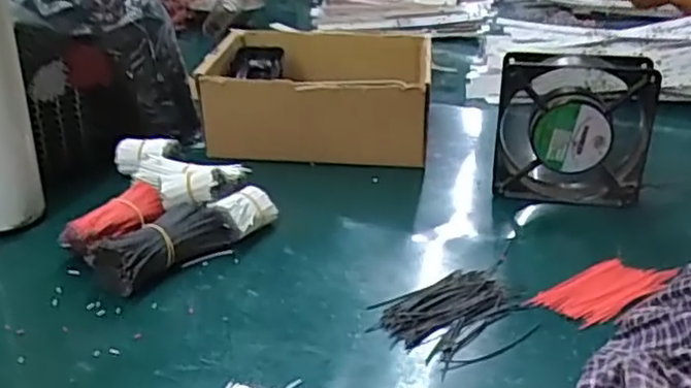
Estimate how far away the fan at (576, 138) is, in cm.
57.0
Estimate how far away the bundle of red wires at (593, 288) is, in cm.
46.5
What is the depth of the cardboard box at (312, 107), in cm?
72.3
